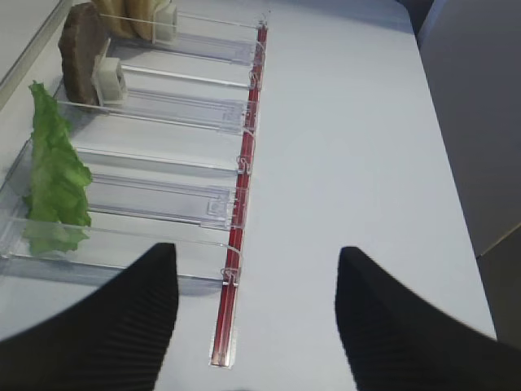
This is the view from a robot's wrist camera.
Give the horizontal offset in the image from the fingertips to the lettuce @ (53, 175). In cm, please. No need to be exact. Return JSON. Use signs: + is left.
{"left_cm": 13}
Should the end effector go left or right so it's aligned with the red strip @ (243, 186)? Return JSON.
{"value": "left"}
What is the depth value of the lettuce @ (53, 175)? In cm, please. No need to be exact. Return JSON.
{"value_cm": 25}
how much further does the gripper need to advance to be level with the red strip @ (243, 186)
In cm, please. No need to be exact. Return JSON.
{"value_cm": 22}
